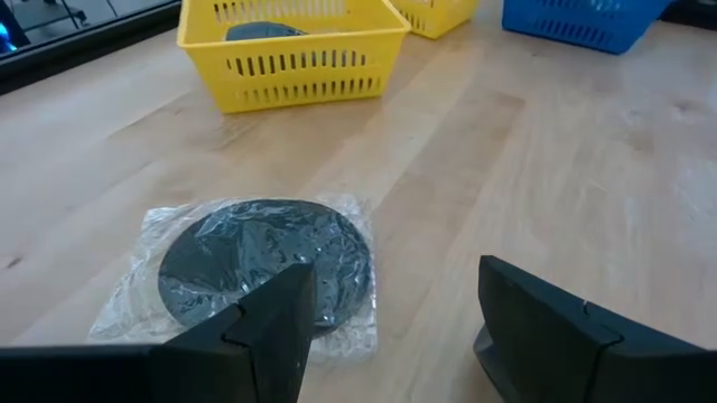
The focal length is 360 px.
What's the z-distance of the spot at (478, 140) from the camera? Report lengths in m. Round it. 0.26
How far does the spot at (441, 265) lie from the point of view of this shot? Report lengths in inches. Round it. 7
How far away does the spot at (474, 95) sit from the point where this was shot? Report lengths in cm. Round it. 30
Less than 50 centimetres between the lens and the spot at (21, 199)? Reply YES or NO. YES
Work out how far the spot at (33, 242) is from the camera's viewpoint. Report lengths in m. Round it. 0.19
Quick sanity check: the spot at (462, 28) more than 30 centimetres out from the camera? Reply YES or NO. YES
